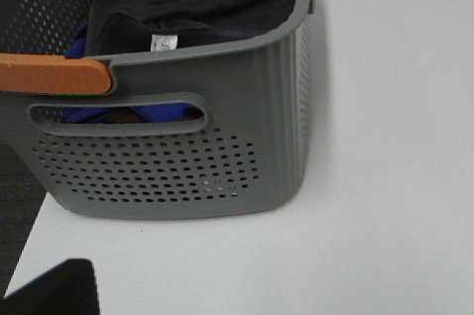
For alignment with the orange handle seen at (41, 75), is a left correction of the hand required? Yes
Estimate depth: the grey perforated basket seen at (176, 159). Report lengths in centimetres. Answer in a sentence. The grey perforated basket seen at (176, 159) lies at roughly 36.9 centimetres from the camera.
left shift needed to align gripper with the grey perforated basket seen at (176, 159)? Yes
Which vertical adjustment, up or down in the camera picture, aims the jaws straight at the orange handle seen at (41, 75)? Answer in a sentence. For the jaws to point directly at the orange handle seen at (41, 75), the camera frame direction is up.
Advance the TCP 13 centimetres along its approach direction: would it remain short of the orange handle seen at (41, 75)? Yes
